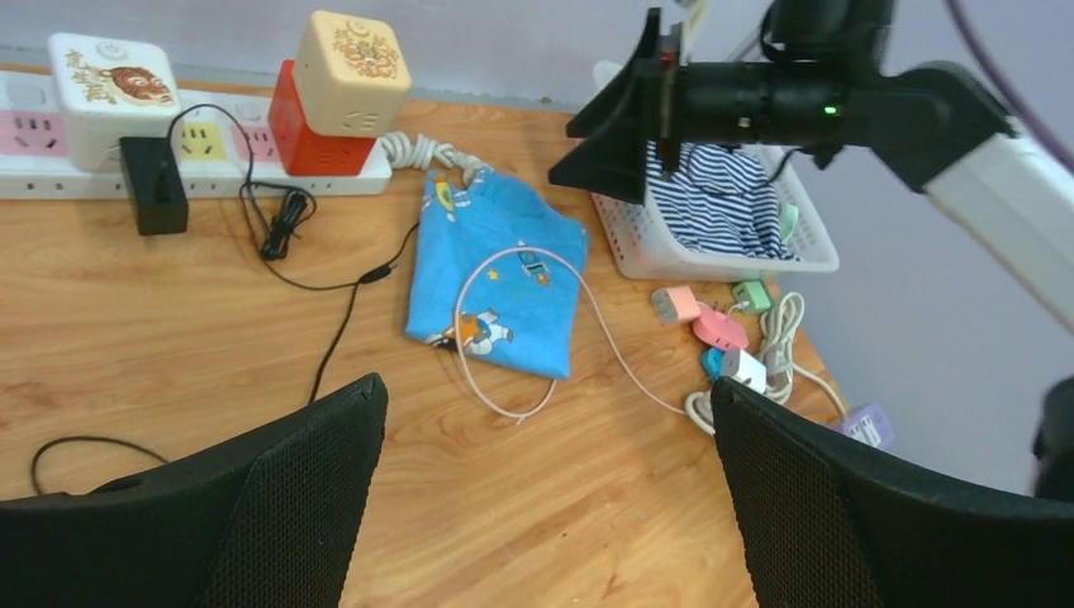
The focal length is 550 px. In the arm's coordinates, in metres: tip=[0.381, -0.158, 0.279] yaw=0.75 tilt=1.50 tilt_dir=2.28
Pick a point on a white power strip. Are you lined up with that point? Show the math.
White power strip: pixel (38, 174)
Going straight down, the gripper lands at: (326, 551)
Offset right in the image ~ -0.221 m
Offset up in the image ~ 0.177 m
Image right, in the arm's axes = (cos(yaw), sin(yaw)) = (cos(0.75), sin(0.75)) = (0.732, 0.682)
Image up, in the arm's axes = (-sin(yaw), cos(yaw)) = (-0.682, 0.732)
Move = offset right * image right + offset up * image up = -0.221 * (0.732, 0.682) + 0.177 * (-0.682, 0.732) = (-0.282, -0.021) m
New position = tip + move = (0.381, -0.158) + (-0.282, -0.021) = (0.099, -0.179) m
Distance to move = sqrt((-0.282)**2 + (-0.021)**2) = 0.283 m
Lined up (within 0.02 m)? 0.283 >= 0.02, so no
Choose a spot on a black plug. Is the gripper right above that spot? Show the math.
Black plug: pixel (147, 155)
Going straight down, the gripper lands at: (326, 551)
Offset right in the image ~ -0.169 m
Offset up in the image ~ 0.186 m
Image right, in the arm's axes = (cos(yaw), sin(yaw)) = (cos(0.75), sin(0.75)) = (0.732, 0.682)
Image up, in the arm's axes = (-sin(yaw), cos(yaw)) = (-0.682, 0.732)
Move = offset right * image right + offset up * image up = -0.169 * (0.732, 0.682) + 0.186 * (-0.682, 0.732) = (-0.251, 0.021) m
New position = tip + move = (0.381, -0.158) + (-0.251, 0.021) = (0.130, -0.137) m
Distance to move = sqrt((-0.251)**2 + 0.021**2) = 0.252 m
Lined up (within 0.02 m)? 0.252 >= 0.02, so no
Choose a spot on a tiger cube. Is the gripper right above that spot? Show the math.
Tiger cube: pixel (117, 89)
Going straight down, the gripper lands at: (326, 551)
Offset right in the image ~ -0.191 m
Offset up in the image ~ 0.206 m
Image right, in the arm's axes = (cos(yaw), sin(yaw)) = (cos(0.75), sin(0.75)) = (0.732, 0.682)
Image up, in the arm's axes = (-sin(yaw), cos(yaw)) = (-0.682, 0.732)
Move = offset right * image right + offset up * image up = -0.191 * (0.732, 0.682) + 0.206 * (-0.682, 0.732) = (-0.280, 0.021) m
New position = tip + move = (0.381, -0.158) + (-0.280, 0.021) = (0.101, -0.137) m
Distance to move = sqrt((-0.280)**2 + 0.021**2) = 0.281 m
Lined up (within 0.02 m)? 0.281 >= 0.02, so no
